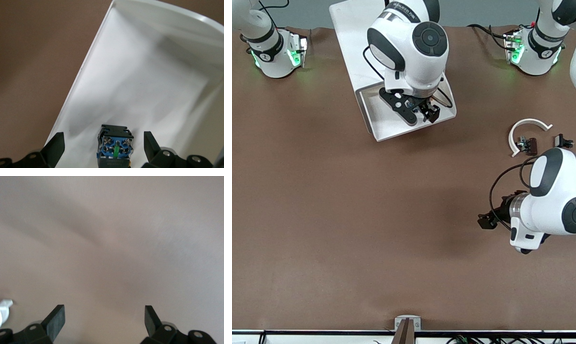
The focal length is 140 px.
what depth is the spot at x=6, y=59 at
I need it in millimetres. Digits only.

324

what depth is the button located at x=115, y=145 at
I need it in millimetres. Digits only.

148

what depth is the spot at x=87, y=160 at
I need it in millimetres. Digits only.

173

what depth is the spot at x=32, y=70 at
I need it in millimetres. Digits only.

338

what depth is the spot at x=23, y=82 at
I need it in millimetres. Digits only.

339

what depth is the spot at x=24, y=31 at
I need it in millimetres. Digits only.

319

